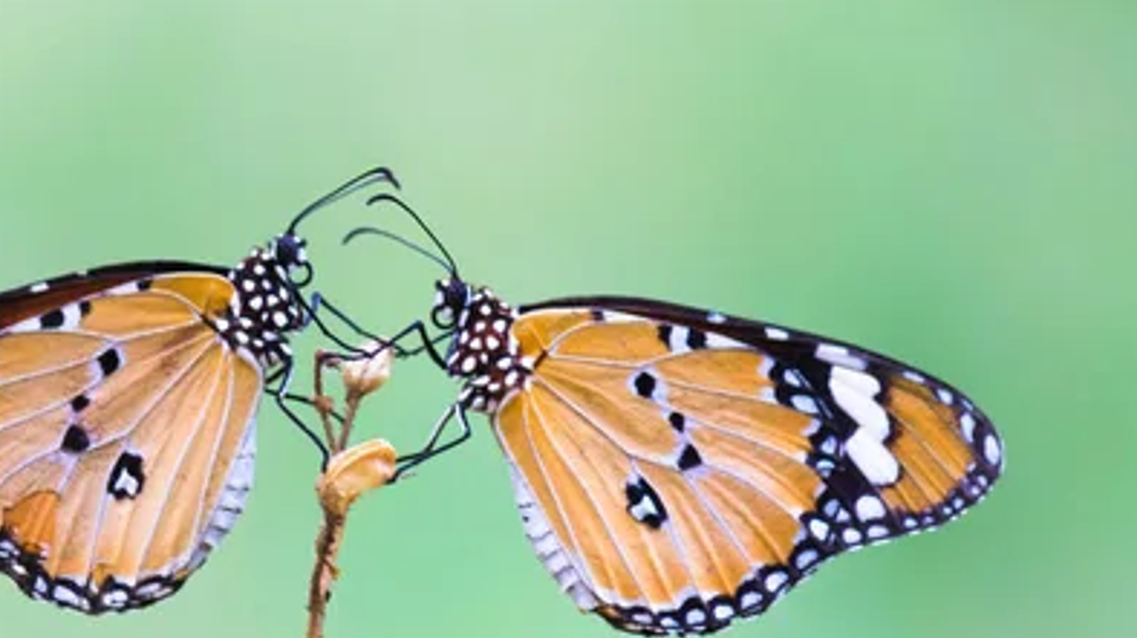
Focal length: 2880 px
camera to the butterfly at pixel (699, 446) distance pls
Give it in centimeters. Digits only. Answer: 22.8
